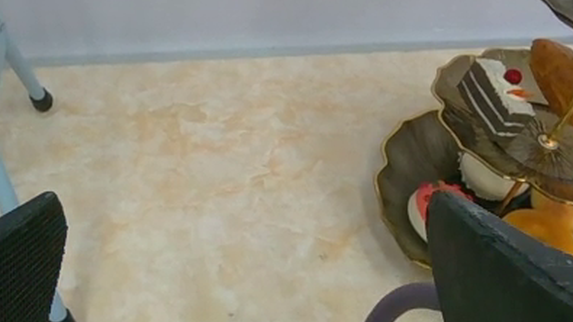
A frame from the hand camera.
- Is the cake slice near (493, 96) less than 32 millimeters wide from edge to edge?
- No.
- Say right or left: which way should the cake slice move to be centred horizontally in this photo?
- Left.
